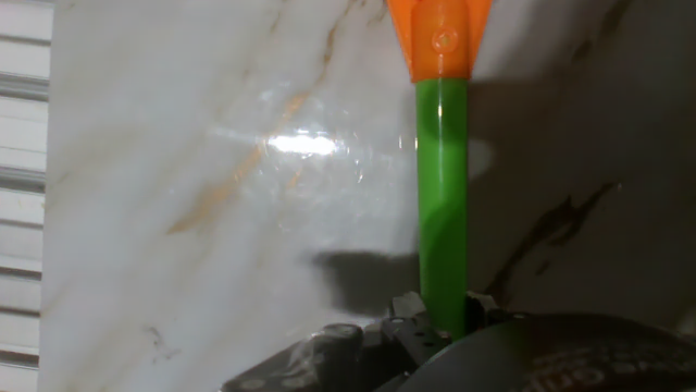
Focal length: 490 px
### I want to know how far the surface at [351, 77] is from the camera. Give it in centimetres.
23.5

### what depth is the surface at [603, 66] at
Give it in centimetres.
23.2

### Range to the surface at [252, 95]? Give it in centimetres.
23.7

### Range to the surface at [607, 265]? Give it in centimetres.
24.2

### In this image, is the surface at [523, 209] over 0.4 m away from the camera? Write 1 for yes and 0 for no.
0

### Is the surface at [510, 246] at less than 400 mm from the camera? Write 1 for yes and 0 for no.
1

